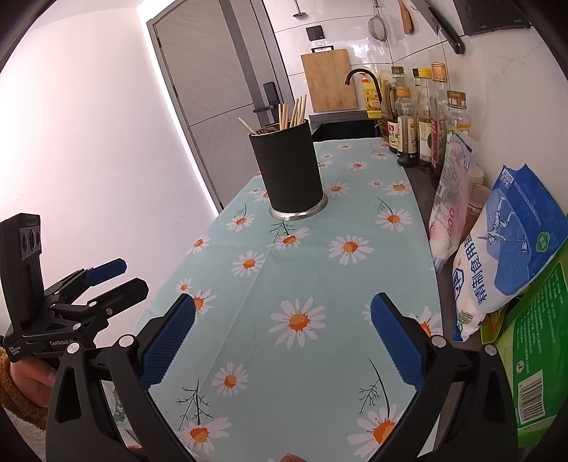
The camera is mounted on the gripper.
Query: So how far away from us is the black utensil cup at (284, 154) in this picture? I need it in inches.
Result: 13.1 in
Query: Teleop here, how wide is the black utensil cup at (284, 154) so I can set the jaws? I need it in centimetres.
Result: 10.0 cm
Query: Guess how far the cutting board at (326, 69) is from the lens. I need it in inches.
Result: 35.6 in
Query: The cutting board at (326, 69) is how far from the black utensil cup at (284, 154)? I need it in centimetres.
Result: 98.2 cm
